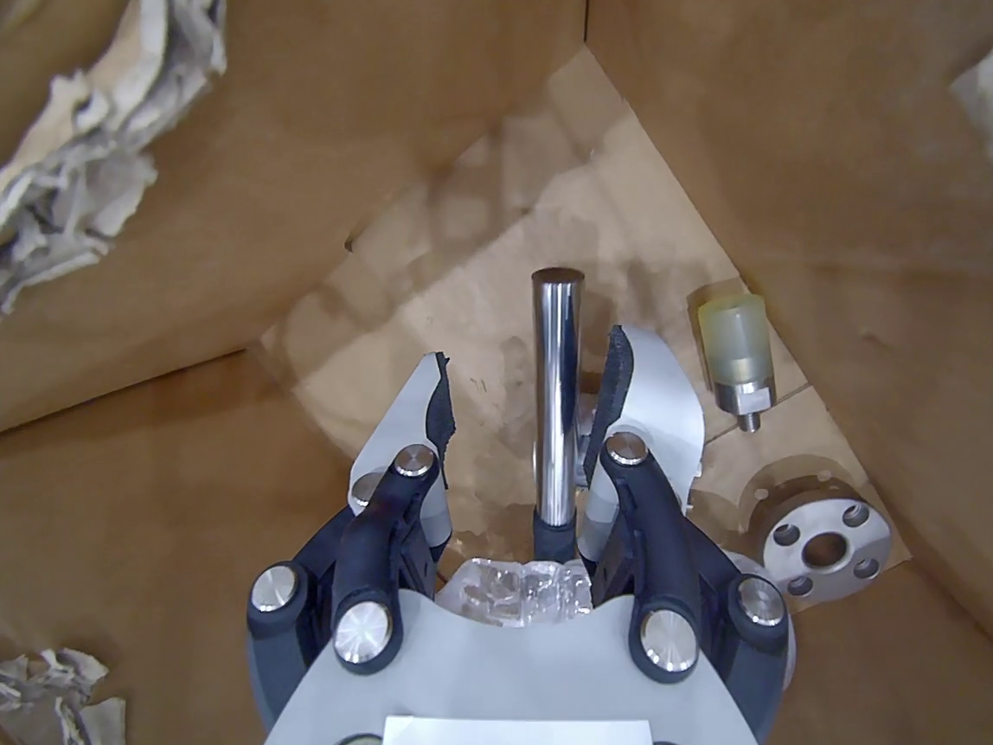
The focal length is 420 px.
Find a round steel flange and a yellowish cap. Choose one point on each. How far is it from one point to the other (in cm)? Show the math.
Round steel flange: pixel (822, 552), depth ≈ 18.5 cm
Yellowish cap: pixel (735, 353), depth ≈ 16.8 cm
Difference across the image ≈ 10.7 cm
Depth difference = 18.5 - 16.8 = 1.7 cm
Total distance = sqrt(difference across the image^2 + depth difference^2) = sqrt(10.7^2 + 1.7^2) = 10.8 cm
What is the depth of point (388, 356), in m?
0.217
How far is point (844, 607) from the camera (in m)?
0.200
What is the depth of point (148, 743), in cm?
12.2
